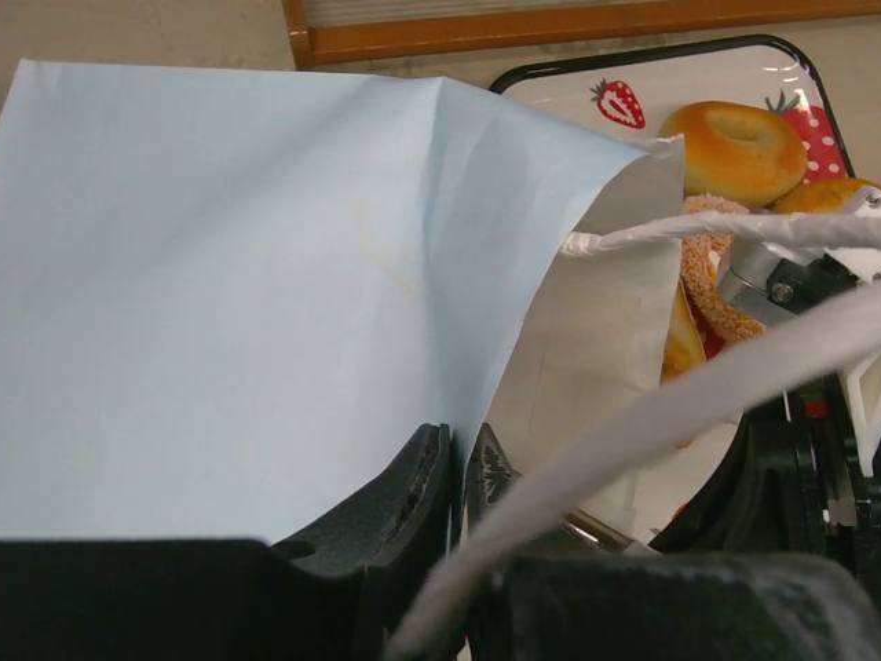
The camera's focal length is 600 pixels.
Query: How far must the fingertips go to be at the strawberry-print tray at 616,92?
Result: ~34.5 cm.
